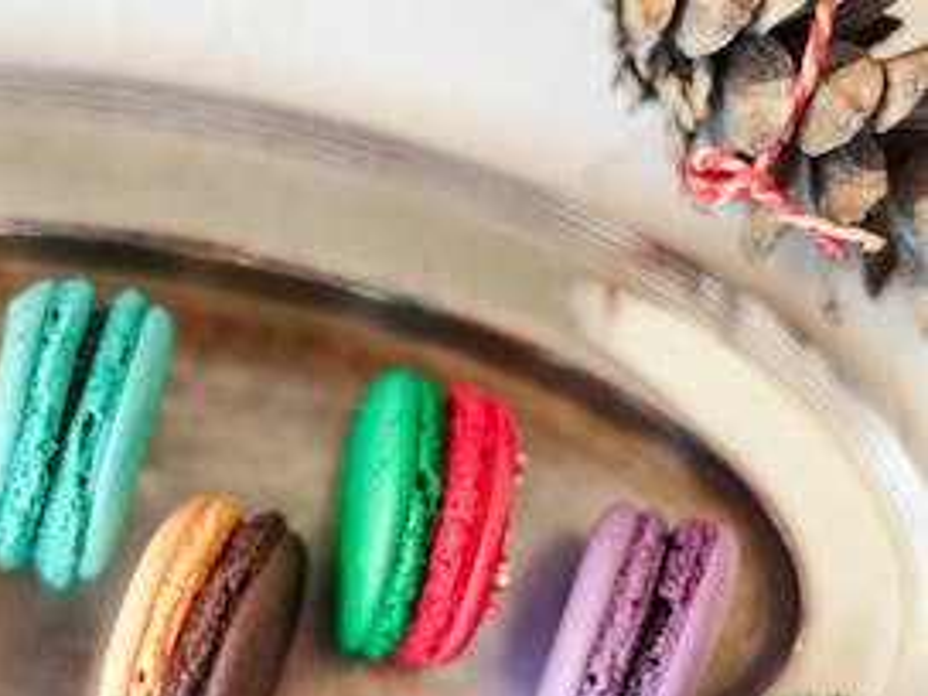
Input: distance from the teal macaron at pixel (66, 428) to the surface at (605, 397)? (Unit: inches) Format: JSON
Output: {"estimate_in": 4}
Input: How far away from the viewer does the surface at (875, 97) sit? (Unit: inches) Format: JSON
Output: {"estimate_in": 17}
Input: Please report the distance between the lens and the teal macaron at pixel (66, 428). (Unit: inches) Format: JSON
Output: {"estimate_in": 18}
Input: In the actual world, the surface at (213, 233) is how far from the macaron shell at pixel (87, 445)? (Unit: inches) Format: JSON
Output: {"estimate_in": 2}
Input: I'm checking: the dark chocolate macaron at pixel (199, 646) further than 40 inches from the camera? Format: JSON
Output: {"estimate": false}
Input: Could you estimate how far the macaron shell at pixel (87, 445) is from the camera? (Unit: inches) Format: JSON
Output: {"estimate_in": 17}
